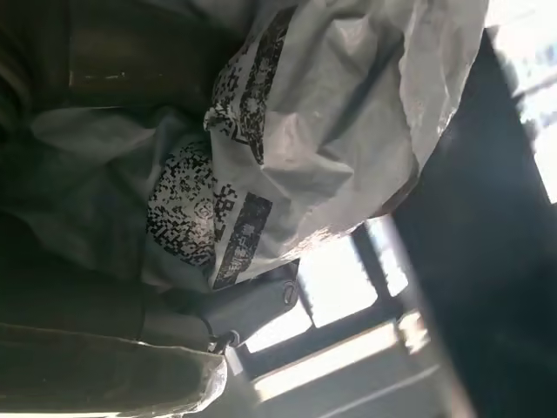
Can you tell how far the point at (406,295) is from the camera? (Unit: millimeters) About 309 mm
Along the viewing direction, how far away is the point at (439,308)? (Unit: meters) About 0.312 m
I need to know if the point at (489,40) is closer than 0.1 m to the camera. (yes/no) No
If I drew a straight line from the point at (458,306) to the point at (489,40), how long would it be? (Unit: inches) About 8.4 in
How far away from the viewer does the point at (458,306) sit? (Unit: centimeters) About 31.3 cm
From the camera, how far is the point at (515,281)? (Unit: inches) About 12.3 in
